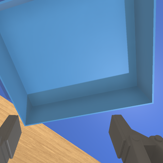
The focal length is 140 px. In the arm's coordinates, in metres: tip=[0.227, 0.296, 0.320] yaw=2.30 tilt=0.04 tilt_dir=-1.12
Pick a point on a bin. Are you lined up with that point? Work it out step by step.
Bin: at (70, 54)
Going straight down, the gripper lands at: (68, 53)
Offset right in the image ~ 0.006 m
Offset up in the image ~ -0.003 m
Image right, in the arm's axes = (cos(yaw), sin(yaw)) = (cos(2.30), sin(2.30)) = (-0.666, 0.746)
Image up, in the arm's axes = (-sin(yaw), cos(yaw)) = (-0.746, -0.666)
Move = offset right * image right + offset up * image up = 0.006 * (-0.666, 0.746) + (-0.003) * (-0.746, -0.666) = (-0.002, 0.006) m
Goal = tip + move = (0.227, 0.296) + (-0.002, 0.006) = (0.225, 0.302) m
Length of the move = sqrt((-0.002)**2 + 0.006**2) = 0.006 m
Lined up (within 0.02 m)? 0.006 < 0.02, so yes
